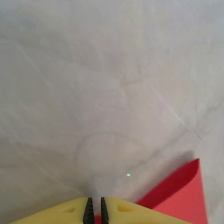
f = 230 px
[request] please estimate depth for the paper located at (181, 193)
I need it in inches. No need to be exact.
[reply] I'd estimate 5 in.
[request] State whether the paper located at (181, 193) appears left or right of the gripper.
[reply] Right, I think.
